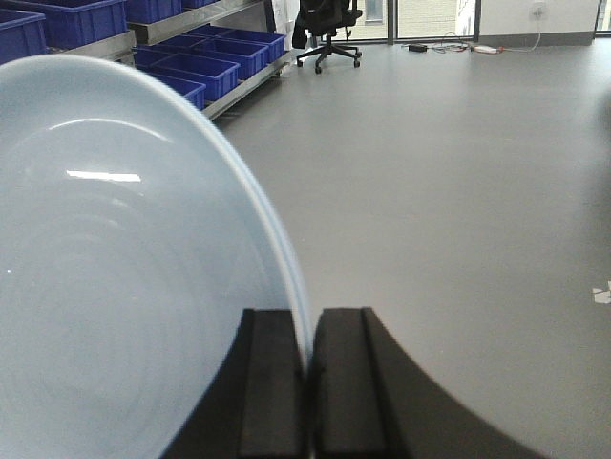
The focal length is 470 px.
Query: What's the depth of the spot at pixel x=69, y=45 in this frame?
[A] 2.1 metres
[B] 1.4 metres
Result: [A]
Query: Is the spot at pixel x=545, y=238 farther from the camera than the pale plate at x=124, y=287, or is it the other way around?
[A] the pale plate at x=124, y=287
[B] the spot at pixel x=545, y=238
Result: [B]
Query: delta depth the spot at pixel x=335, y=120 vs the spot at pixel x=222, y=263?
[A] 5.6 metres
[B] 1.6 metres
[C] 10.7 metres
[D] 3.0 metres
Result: [D]
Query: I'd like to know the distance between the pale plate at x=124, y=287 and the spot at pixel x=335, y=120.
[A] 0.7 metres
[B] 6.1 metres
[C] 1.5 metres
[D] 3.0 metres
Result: [D]
